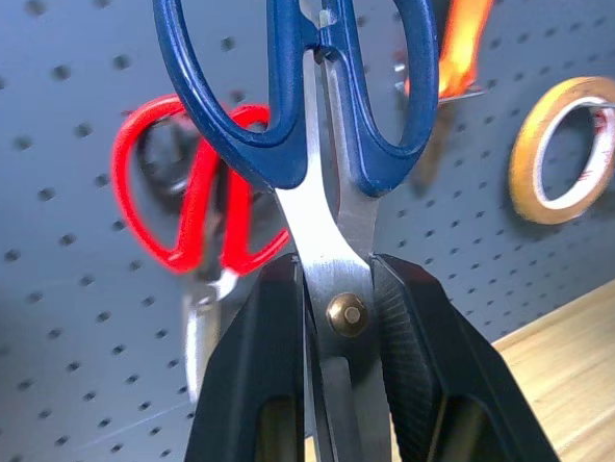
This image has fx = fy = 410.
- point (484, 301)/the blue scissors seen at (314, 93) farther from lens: point (484, 301)
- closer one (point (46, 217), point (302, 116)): point (302, 116)
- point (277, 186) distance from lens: 9.0cm
